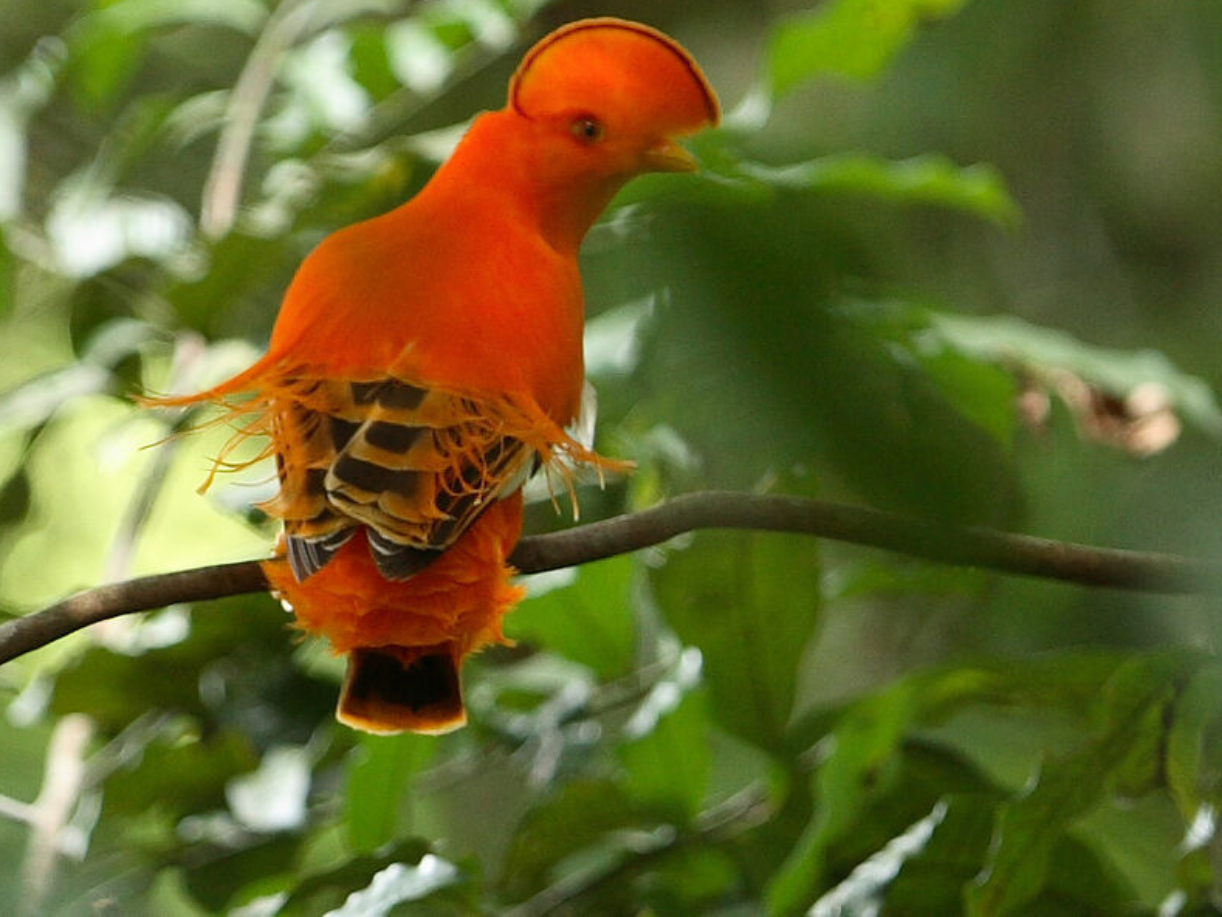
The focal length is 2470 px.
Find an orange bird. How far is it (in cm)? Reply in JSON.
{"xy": [449, 369], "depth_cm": 78.5}
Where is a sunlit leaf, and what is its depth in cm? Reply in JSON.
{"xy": [1049, 355], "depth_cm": 101.6}
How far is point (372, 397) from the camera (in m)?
0.778
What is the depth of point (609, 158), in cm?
82.2
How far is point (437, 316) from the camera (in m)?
0.781
